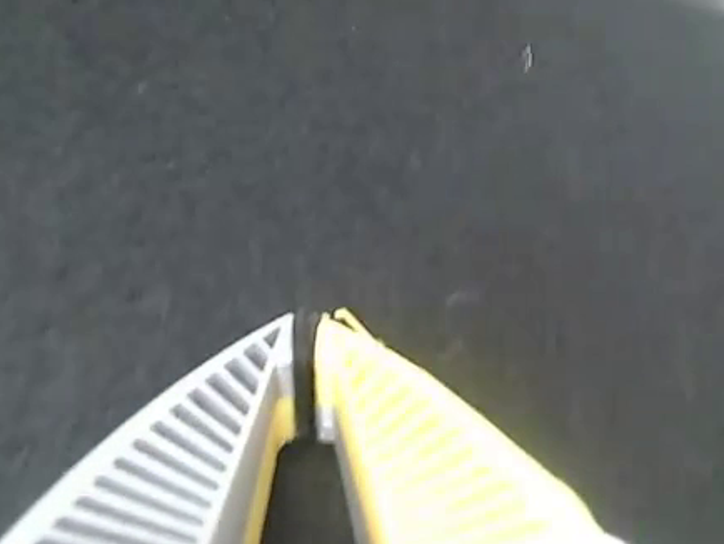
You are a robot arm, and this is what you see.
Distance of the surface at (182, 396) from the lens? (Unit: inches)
Approx. 4.1 inches

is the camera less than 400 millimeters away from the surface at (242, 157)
Yes

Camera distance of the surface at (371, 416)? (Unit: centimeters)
Approx. 10.5 centimeters

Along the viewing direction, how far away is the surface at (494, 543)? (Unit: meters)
Approx. 0.082 meters

